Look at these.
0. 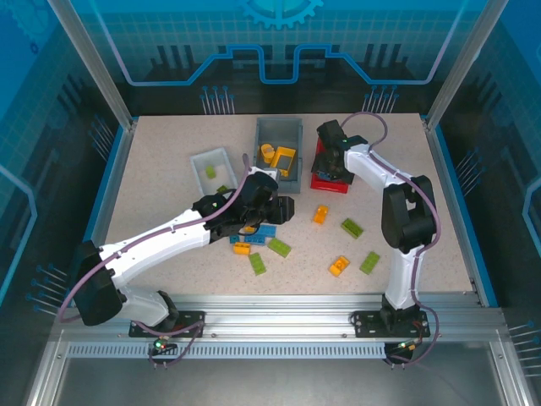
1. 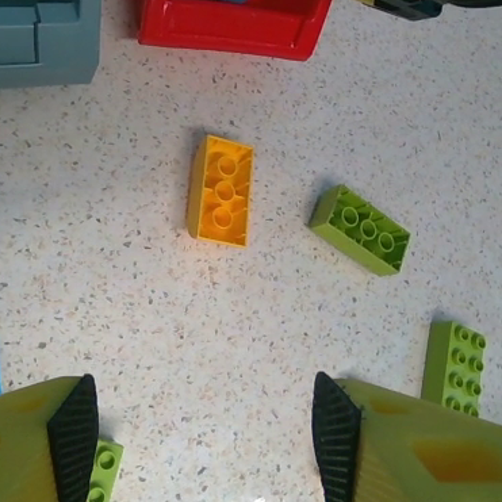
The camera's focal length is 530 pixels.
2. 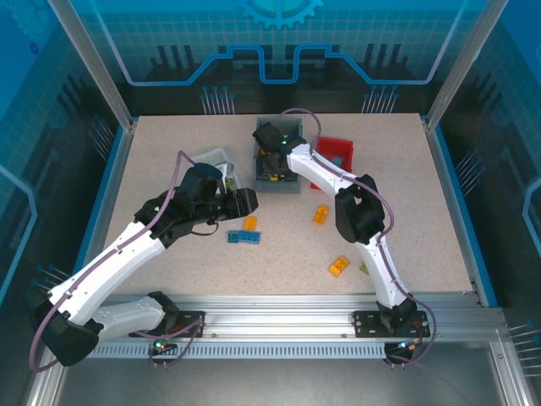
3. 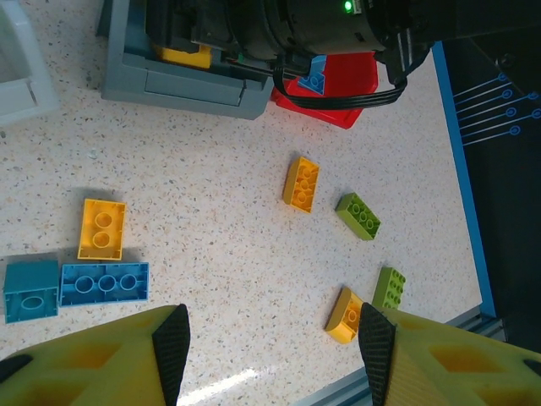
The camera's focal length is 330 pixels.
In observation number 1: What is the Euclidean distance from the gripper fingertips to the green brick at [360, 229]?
~27.2 centimeters

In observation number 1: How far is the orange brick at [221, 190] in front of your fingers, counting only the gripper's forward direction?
~21.7 centimeters

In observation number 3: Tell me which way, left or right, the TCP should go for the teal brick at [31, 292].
Left

